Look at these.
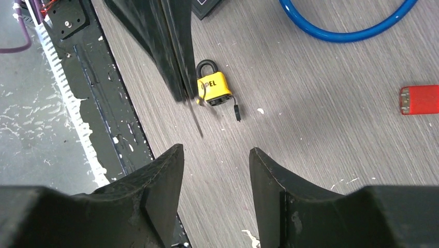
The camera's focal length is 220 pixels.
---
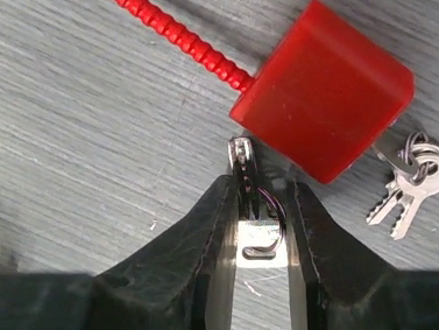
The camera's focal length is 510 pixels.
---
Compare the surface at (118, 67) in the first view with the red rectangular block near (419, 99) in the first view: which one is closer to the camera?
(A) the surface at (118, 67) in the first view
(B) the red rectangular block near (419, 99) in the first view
B
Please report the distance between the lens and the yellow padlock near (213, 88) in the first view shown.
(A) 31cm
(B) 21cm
A
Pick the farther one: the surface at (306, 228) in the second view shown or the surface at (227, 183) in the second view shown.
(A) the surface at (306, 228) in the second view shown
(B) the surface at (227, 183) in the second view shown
B
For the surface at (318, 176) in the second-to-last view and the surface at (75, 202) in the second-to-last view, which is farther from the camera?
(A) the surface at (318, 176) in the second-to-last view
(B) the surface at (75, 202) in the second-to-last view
A
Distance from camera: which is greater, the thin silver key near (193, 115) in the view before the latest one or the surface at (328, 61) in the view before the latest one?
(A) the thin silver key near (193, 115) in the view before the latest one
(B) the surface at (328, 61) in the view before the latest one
A
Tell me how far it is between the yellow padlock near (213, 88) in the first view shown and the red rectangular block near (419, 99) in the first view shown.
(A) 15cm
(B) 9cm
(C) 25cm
C
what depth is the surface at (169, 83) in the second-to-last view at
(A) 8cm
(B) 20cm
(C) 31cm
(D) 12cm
D
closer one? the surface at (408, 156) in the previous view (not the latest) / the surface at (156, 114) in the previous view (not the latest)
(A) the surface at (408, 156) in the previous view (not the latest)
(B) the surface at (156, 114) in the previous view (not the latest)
A
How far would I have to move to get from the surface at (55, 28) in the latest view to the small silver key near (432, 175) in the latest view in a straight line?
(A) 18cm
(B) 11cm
B
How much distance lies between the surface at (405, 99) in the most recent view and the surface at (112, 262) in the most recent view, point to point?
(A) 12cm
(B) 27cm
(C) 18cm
A
